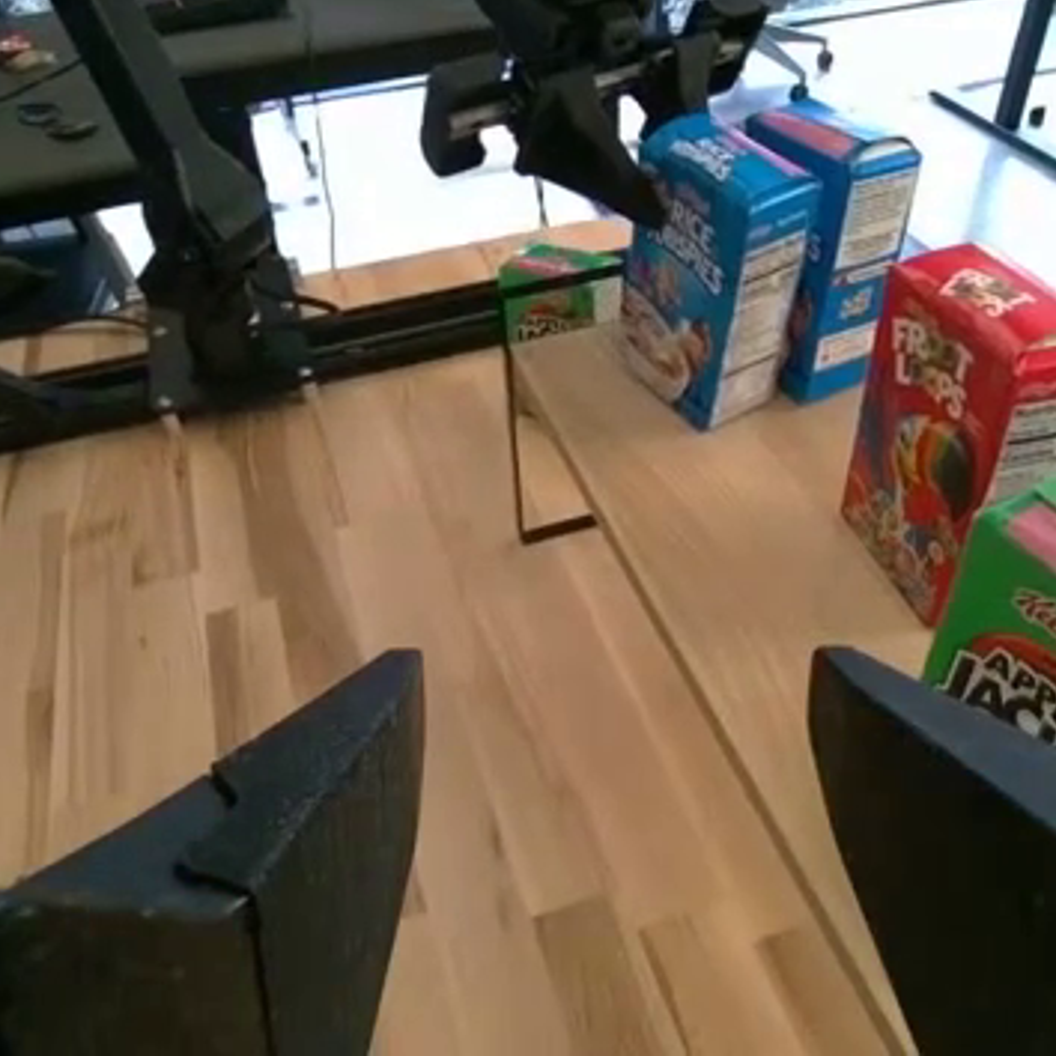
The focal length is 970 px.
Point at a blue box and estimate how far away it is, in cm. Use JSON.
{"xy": [714, 266], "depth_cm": 41.2}
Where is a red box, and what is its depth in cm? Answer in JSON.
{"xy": [991, 359], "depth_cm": 30.3}
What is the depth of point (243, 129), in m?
1.033
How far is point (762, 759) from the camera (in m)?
0.333
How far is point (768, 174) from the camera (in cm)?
39.4
